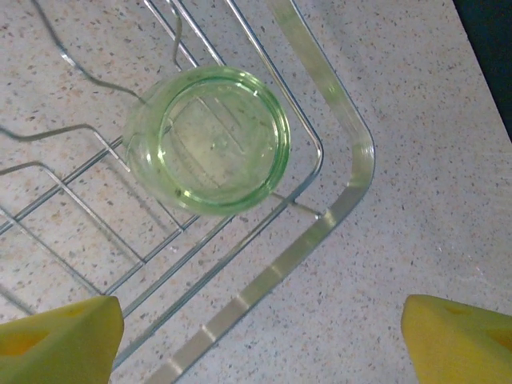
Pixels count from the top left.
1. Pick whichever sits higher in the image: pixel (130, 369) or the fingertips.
The fingertips.
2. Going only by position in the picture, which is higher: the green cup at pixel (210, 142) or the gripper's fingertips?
The green cup at pixel (210, 142).
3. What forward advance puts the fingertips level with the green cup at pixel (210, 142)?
Around 4.3 centimetres.
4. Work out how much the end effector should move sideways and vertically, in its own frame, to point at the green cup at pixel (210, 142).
1.9 centimetres left, then 3.9 centimetres up.
